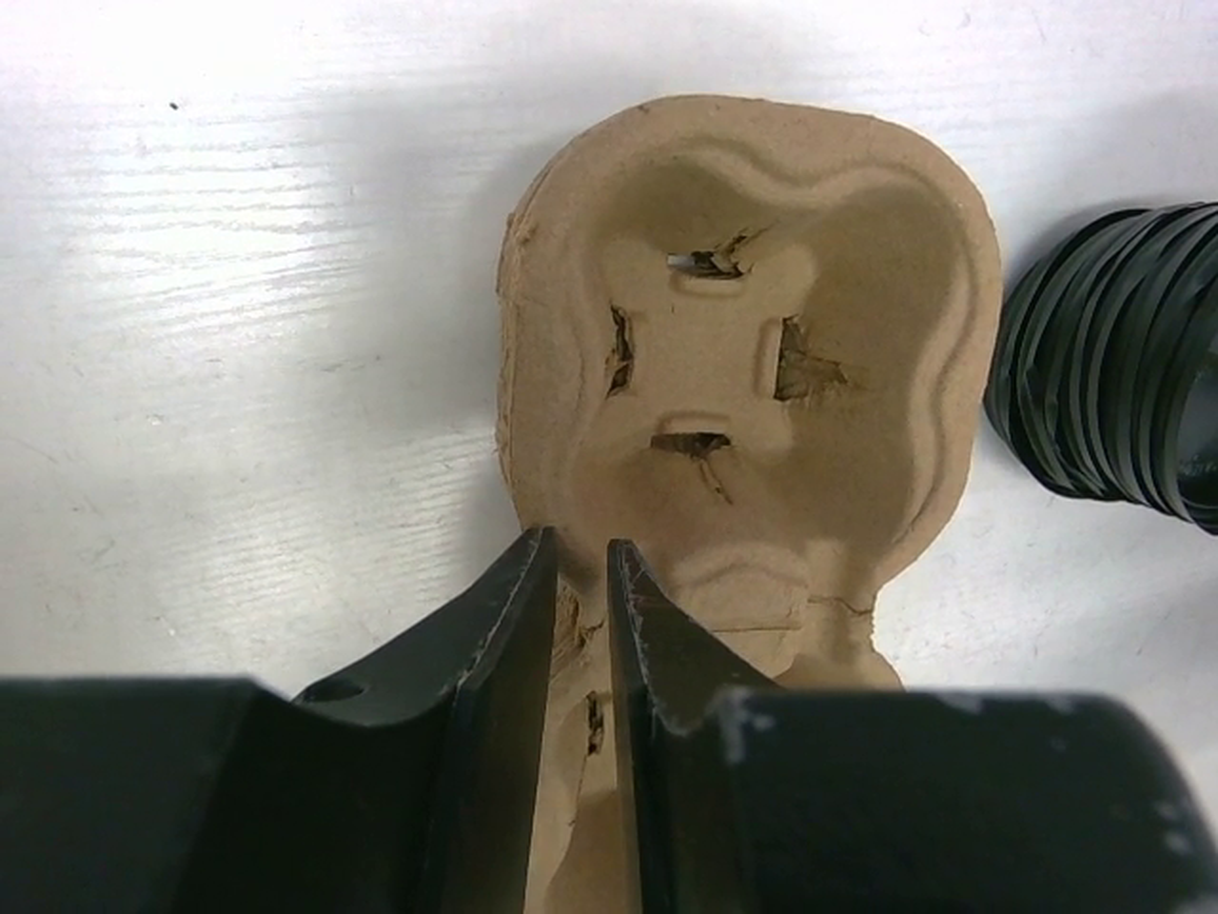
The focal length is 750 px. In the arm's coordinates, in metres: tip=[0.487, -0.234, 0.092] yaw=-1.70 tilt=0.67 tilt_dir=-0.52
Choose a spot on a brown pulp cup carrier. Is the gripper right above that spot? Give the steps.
Brown pulp cup carrier: pixel (750, 290)
Where the gripper would land: (573, 541)
Offset right in the picture: about 0.053 m
Offset up in the picture: about 0.048 m
Picture right, in the arm's axes = (cos(yaw), sin(yaw)) = (cos(-1.70), sin(-1.70)) = (-0.129, -0.992)
Picture up, in the arm's axes = (-sin(yaw), cos(yaw)) = (0.992, -0.129)
Move = offset right * picture right + offset up * picture up = 0.053 * (-0.129, -0.992) + 0.048 * (0.992, -0.129) = (0.041, -0.059) m
Goal = tip + move = (0.487, -0.234) + (0.041, -0.059) = (0.528, -0.293) m
Length of the move = sqrt(0.041^2 + (-0.059)^2) = 0.072 m
Lined up (within 0.02 m)? 0.072 >= 0.02, so no
